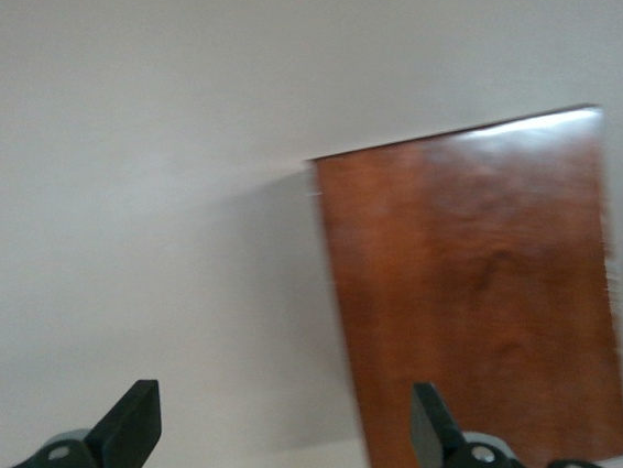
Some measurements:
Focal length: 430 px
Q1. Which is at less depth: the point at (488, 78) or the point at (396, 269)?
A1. The point at (396, 269)

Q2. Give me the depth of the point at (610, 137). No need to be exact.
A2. Approximately 587 millimeters

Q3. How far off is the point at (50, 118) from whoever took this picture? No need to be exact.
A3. Approximately 589 millimeters

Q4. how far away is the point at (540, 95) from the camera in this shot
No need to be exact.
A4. Approximately 581 millimeters

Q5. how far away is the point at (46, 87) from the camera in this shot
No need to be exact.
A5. Approximately 585 millimeters

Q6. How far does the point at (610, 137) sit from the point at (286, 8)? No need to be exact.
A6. Approximately 476 millimeters

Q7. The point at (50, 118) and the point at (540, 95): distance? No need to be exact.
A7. Approximately 675 millimeters

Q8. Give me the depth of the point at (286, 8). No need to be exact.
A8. Approximately 571 millimeters

